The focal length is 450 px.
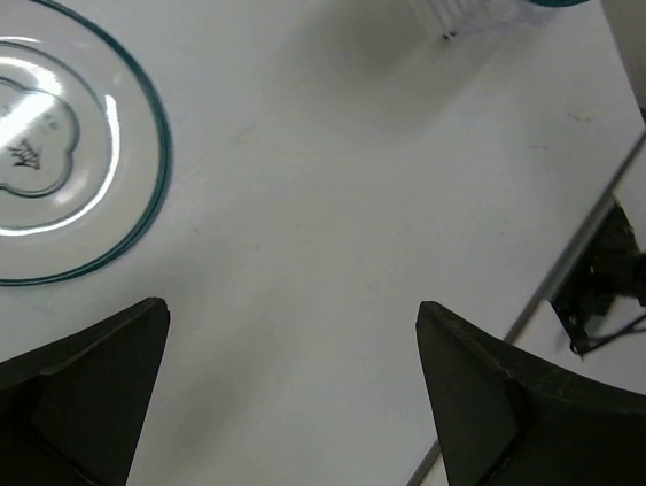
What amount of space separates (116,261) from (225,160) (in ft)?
0.378

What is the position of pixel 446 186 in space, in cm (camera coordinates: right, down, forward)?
(13.3, -6.0, 49.2)

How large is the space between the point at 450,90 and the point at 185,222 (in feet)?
1.037

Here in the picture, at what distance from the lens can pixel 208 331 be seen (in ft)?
1.187

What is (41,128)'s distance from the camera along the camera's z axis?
0.971ft

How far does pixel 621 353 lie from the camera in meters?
0.689

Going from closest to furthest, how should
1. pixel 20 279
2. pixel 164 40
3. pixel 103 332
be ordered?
pixel 103 332 → pixel 20 279 → pixel 164 40

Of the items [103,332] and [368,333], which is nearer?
[103,332]

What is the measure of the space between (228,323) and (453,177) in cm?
28.9

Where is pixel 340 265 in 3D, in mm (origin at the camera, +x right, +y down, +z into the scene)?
(16, 22, 425)

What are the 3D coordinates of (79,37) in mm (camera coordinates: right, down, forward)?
(-167, -141, 305)

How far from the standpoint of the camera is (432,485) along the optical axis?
493 mm

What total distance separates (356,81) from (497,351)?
14.62 inches

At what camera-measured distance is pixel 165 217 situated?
34.1 centimetres

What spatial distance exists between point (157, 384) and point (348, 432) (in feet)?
0.647

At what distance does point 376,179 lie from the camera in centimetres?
44.3

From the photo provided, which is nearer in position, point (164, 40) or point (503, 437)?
point (503, 437)

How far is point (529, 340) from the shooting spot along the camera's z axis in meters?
0.572

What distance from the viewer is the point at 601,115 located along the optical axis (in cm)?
63.8

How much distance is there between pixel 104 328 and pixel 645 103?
0.885 meters

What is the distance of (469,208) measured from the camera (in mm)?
512

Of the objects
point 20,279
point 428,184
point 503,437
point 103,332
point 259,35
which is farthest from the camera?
point 428,184

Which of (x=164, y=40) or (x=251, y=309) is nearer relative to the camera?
(x=164, y=40)
